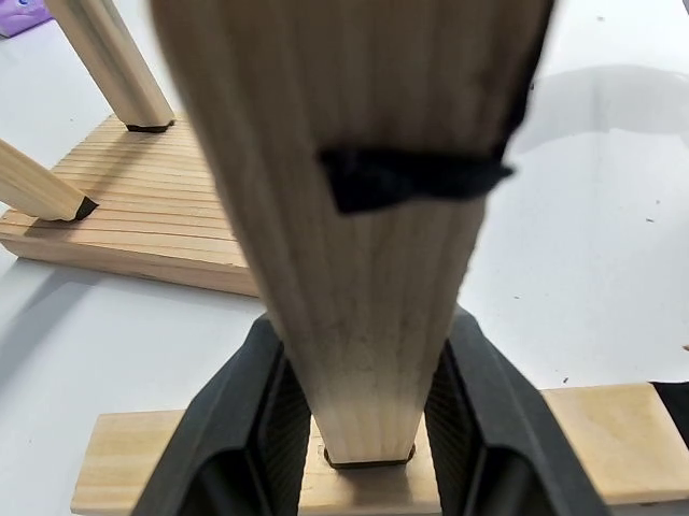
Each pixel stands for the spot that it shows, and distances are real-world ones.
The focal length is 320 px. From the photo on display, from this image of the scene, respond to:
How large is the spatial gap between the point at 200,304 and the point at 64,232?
92mm

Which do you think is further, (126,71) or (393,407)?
(126,71)

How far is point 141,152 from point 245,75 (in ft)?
0.757

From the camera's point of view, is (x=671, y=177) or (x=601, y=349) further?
(x=671, y=177)

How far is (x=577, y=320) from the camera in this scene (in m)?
0.143

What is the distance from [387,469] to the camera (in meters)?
0.102

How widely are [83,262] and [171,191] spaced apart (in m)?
0.061

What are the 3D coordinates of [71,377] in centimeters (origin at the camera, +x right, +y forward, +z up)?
(-12.7, 14.5, -4.4)

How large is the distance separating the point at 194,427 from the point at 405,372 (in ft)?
0.128

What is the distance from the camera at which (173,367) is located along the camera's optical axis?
14.4 centimetres

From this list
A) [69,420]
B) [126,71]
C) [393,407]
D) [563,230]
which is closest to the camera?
[393,407]

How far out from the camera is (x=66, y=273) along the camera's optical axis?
0.596 feet

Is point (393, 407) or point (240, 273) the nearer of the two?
point (393, 407)

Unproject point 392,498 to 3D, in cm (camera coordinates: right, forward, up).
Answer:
(1.1, 9.7, -6.5)

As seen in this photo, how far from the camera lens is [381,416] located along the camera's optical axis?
0.077m

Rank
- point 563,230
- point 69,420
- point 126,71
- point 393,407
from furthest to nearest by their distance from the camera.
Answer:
point 126,71
point 563,230
point 69,420
point 393,407

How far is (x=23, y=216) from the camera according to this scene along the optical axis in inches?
7.49

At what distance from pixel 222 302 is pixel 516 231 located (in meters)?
0.155

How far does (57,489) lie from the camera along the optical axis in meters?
0.119

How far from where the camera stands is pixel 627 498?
0.095 meters

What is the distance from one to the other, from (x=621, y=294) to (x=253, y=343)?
16.4 centimetres

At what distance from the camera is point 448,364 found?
0.207 ft

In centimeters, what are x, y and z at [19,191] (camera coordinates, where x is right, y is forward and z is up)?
(-16.6, 15.9, 4.3)
